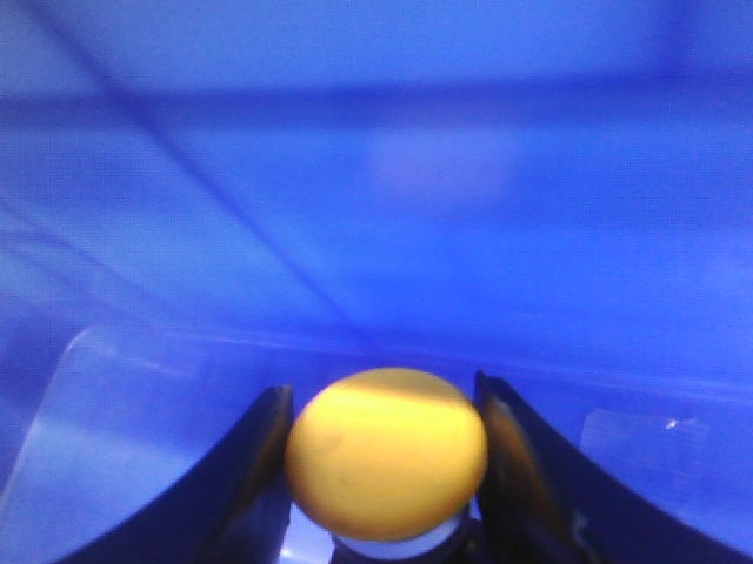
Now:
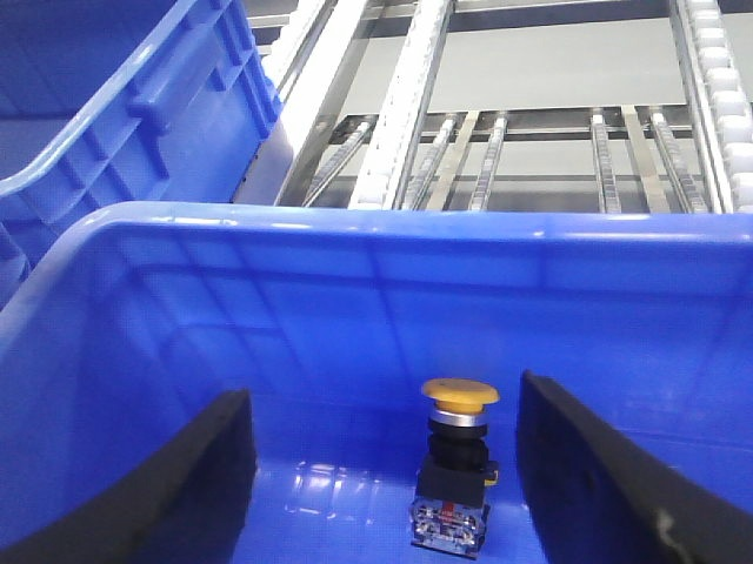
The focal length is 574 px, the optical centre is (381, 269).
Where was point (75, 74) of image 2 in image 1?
out of view
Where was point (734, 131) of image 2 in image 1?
out of view
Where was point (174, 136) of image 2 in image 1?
out of view
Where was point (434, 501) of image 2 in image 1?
out of view
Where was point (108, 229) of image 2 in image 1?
out of view
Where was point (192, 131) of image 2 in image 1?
out of view
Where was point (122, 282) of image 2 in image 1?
out of view
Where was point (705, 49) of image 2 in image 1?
out of view
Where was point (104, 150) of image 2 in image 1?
out of view
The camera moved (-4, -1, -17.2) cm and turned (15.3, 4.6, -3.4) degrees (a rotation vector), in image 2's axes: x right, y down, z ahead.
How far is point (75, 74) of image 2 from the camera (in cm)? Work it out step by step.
In image 1: out of view, so can't triangulate
Depth ≈ 58.0 cm
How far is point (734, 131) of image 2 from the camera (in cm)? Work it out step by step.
In image 1: out of view, so can't triangulate
Depth ≈ 44.9 cm
